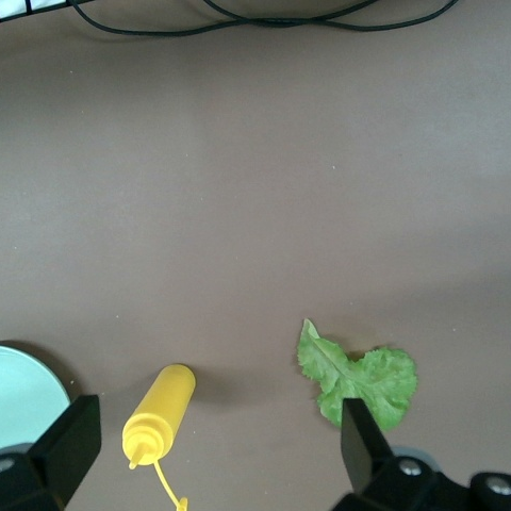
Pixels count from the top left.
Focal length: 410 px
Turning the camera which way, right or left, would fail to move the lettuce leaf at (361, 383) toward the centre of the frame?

Left

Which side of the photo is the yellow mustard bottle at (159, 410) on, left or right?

Left

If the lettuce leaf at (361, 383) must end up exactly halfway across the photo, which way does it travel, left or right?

Left

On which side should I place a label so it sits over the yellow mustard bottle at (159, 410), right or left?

Left

